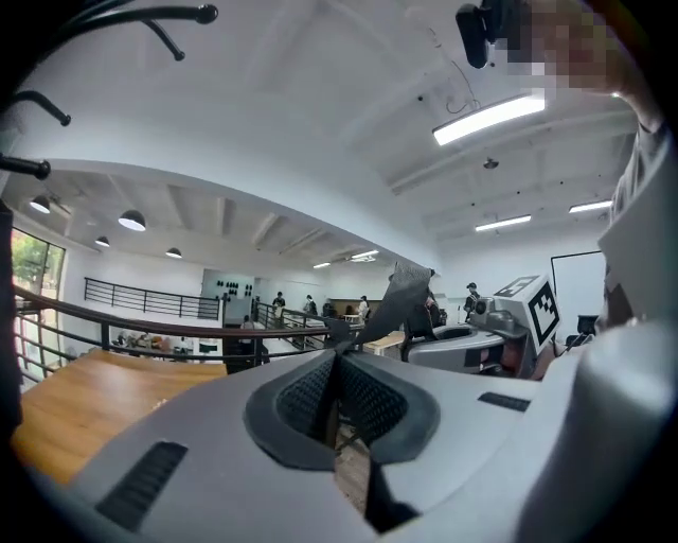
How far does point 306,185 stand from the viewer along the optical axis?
1.54 metres

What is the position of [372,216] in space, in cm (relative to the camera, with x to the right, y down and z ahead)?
(53.7, -82.3, 221.6)

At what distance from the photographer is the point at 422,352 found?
0.14 m

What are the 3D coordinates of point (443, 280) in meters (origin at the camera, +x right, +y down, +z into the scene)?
(3.124, 0.208, 4.104)

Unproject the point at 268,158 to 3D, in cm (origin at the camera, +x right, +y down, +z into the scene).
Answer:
(-64.5, -111.0, 127.9)

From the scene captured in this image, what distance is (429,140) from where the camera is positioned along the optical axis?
1806 mm

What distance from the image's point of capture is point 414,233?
315.2 cm

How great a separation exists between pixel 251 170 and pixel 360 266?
16.361 feet

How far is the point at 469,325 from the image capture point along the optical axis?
0.593 ft

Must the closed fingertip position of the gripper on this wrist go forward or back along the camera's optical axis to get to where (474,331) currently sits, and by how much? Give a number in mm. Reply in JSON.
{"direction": "forward", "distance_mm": 51}

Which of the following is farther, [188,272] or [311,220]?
[188,272]

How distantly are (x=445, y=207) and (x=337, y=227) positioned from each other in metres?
3.06

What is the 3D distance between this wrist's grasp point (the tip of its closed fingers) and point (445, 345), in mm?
117

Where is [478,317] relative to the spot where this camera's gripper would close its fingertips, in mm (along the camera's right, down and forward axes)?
(190, 8, 64)

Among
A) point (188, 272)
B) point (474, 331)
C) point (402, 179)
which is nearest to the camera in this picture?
point (474, 331)

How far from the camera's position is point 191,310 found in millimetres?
4137

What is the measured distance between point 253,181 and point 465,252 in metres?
5.17

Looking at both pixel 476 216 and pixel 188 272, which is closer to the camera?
pixel 476 216

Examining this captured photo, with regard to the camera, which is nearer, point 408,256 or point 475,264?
point 408,256

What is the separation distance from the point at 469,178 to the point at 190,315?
8.21 metres

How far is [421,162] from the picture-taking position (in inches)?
88.31

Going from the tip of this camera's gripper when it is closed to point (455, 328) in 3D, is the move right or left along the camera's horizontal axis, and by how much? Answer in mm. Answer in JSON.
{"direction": "right", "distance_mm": 156}

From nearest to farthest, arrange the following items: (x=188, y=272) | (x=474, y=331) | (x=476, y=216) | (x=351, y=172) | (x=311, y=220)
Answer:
1. (x=474, y=331)
2. (x=311, y=220)
3. (x=351, y=172)
4. (x=476, y=216)
5. (x=188, y=272)

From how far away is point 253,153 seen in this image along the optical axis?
1187 mm

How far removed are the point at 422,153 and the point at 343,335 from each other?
9.665ft

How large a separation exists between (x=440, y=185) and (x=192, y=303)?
24.704 feet

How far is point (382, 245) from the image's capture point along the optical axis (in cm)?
230.3
